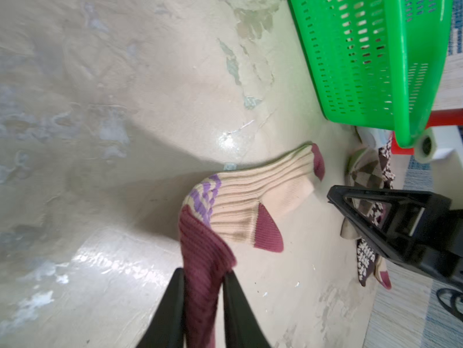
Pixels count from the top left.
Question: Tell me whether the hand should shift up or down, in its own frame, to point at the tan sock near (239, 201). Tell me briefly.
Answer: It's down in the gripper's frame.

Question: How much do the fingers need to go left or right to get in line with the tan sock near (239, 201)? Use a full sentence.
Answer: For the fingers to line up with the tan sock near (239, 201), the hand should shift 0.030 metres to the right.

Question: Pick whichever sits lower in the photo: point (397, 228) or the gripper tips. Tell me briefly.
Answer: In the photo, the gripper tips appear lower than point (397, 228).

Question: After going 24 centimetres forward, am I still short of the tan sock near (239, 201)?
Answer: no

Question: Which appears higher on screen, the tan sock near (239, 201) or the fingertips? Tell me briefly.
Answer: The tan sock near (239, 201) is higher in the photo.

